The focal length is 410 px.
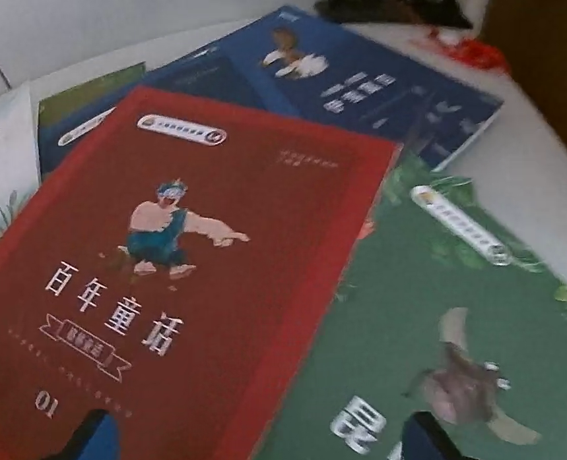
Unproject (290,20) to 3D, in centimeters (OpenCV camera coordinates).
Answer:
(1.0, -19.8, 34.5)

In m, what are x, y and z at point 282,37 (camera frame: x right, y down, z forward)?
(0.001, -0.168, 0.326)

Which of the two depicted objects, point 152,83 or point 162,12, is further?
point 162,12

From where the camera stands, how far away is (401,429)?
0.14 m

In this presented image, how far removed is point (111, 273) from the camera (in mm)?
164

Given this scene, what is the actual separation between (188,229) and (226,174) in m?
0.04

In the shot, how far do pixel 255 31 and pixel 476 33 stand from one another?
252 millimetres

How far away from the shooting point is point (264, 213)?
17.8cm

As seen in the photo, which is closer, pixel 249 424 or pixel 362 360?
pixel 249 424

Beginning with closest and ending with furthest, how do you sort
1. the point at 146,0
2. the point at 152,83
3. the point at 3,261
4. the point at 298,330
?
the point at 298,330, the point at 3,261, the point at 152,83, the point at 146,0

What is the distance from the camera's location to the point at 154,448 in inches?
4.75

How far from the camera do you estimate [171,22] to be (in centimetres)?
35.1

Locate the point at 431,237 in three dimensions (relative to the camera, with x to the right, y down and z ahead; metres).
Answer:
(0.068, 0.002, 0.179)

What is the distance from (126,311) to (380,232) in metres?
0.11

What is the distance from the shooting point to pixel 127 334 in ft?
0.48

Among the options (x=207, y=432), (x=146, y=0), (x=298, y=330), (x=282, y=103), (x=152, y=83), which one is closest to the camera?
(x=207, y=432)

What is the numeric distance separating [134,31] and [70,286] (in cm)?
29.5

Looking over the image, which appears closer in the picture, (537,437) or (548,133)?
(537,437)

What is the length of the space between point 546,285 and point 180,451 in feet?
0.59

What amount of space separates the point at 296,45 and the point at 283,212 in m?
0.20

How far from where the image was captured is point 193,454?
119 mm

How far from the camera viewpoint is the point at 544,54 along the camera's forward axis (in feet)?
0.98

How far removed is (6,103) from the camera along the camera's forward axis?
0.897 feet
